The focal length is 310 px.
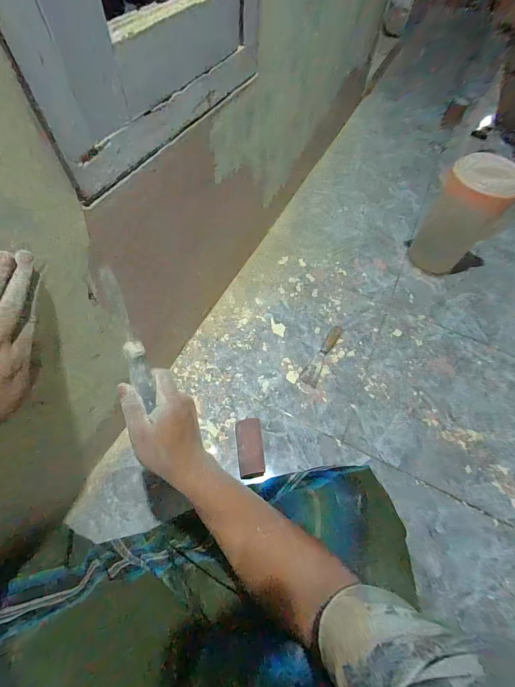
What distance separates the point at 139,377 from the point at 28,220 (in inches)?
7.03

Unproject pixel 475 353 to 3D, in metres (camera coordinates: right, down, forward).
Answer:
(0.519, 0.024, 0.745)

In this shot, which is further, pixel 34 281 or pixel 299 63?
pixel 299 63

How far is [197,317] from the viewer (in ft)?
2.473

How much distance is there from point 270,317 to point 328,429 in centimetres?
30.3

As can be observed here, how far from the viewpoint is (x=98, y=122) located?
0.314m

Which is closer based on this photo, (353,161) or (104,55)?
(104,55)

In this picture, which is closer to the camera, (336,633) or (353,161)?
(336,633)

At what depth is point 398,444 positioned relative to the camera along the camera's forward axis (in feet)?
2.123

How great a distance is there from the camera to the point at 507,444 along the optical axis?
65.0 centimetres

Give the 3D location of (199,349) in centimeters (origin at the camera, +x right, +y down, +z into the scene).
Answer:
(-13.6, 1.5, 73.0)

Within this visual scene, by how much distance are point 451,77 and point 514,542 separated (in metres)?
1.294

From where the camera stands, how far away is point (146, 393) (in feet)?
1.111

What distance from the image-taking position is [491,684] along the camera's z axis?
191 mm

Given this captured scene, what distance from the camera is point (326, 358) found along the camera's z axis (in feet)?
2.426

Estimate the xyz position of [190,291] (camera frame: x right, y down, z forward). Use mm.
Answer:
(-152, -118, 708)

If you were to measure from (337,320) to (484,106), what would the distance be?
872mm

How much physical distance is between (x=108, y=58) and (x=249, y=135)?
0.354 meters

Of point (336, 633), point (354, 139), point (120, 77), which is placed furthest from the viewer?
point (354, 139)

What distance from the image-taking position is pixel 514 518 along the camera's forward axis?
59.3 cm

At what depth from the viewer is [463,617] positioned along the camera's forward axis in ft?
1.649

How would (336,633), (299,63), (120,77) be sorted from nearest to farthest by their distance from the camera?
(336,633) < (120,77) < (299,63)

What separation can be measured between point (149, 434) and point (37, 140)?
290 mm
